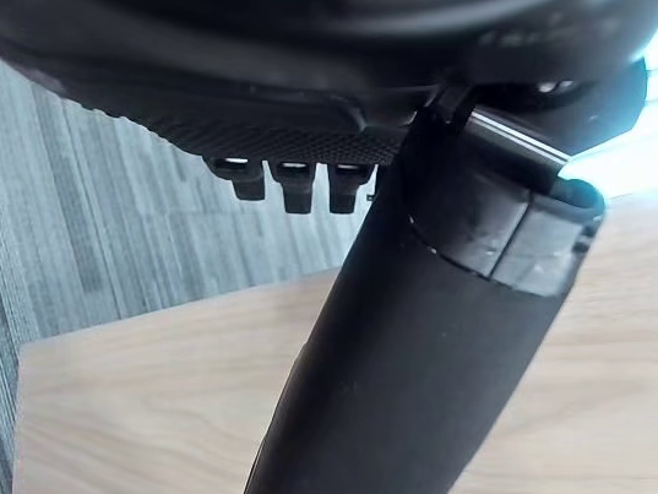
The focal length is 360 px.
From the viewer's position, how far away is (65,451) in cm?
43.5

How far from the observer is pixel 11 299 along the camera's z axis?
604 millimetres

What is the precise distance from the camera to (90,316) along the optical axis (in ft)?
2.244

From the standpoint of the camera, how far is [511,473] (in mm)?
141

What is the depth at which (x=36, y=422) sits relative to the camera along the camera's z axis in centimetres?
50.5

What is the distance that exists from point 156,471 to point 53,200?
0.572 m

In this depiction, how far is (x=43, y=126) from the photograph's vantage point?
2.316 ft

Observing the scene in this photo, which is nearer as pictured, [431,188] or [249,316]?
[431,188]

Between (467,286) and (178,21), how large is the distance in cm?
4.7

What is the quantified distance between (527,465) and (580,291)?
7.2 cm

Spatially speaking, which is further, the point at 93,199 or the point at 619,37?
the point at 93,199

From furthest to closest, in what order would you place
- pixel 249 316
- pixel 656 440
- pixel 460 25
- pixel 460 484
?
pixel 249 316 → pixel 460 484 → pixel 656 440 → pixel 460 25

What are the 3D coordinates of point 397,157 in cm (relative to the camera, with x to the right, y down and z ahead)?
(1.0, -1.4, 5.6)

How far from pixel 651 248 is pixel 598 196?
0.104 metres

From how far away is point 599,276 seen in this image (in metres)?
0.129

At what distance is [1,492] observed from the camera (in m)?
0.531

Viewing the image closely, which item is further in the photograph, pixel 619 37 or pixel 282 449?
pixel 282 449

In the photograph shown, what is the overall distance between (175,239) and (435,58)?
2.835ft

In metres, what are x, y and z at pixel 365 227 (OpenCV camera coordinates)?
(0.006, -0.003, 0.058)

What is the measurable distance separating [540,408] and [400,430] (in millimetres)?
115

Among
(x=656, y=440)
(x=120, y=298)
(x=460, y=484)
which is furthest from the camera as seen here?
(x=120, y=298)

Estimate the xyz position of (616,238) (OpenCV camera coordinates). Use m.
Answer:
(0.104, -0.003, 0.127)

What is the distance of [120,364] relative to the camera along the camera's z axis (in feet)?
1.207
